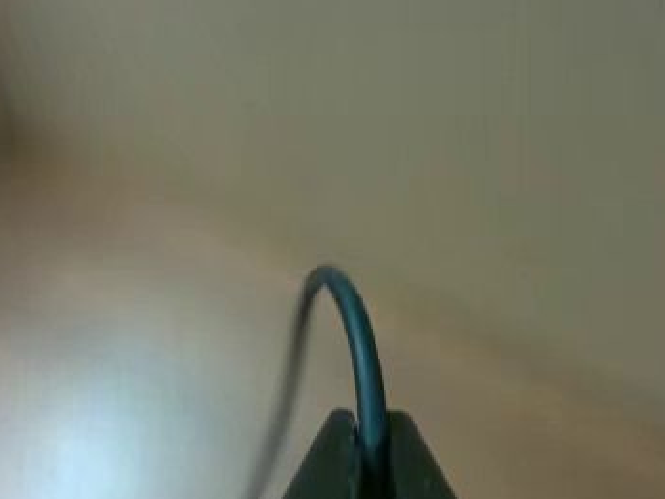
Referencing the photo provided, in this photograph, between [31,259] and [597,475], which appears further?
[31,259]

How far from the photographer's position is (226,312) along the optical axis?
0.72 metres

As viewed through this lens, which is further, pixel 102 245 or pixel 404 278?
pixel 102 245

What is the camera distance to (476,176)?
530mm

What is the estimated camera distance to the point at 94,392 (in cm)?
64.1

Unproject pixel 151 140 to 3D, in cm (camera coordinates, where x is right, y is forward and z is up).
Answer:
(-22.1, 77.4, 13.5)

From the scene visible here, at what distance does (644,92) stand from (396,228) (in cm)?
27.5

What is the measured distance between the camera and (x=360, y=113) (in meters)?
0.56

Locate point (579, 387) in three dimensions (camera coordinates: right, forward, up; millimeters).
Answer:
(244, 602, -135)

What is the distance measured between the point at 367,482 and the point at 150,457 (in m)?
0.55

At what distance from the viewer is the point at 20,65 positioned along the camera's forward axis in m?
0.85

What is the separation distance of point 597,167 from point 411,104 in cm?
16.2

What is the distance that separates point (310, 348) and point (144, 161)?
339mm

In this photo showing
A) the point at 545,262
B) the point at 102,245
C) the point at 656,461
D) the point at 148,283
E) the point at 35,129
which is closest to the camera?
the point at 545,262

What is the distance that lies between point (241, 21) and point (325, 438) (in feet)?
1.84

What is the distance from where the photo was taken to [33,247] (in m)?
0.80

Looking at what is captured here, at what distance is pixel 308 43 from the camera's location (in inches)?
21.62

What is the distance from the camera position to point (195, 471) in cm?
57.8

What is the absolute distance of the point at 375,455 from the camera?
86 millimetres

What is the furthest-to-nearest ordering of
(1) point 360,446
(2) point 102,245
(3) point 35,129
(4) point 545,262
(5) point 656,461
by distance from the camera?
(3) point 35,129 > (2) point 102,245 > (5) point 656,461 > (4) point 545,262 > (1) point 360,446

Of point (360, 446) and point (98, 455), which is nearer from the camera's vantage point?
point (360, 446)

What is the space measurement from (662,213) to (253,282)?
1.513 feet

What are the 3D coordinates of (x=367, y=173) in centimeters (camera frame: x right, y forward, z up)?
(3.5, 60.0, 7.5)
